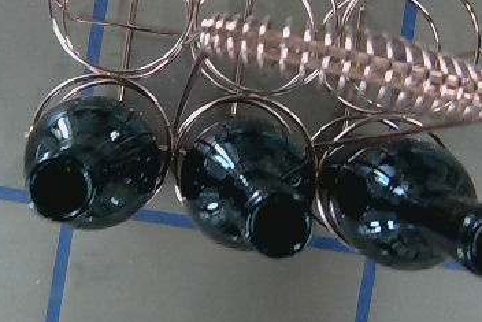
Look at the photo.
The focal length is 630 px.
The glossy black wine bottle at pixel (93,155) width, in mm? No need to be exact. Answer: 69 millimeters
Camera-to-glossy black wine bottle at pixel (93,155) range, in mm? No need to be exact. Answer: 250 millimeters
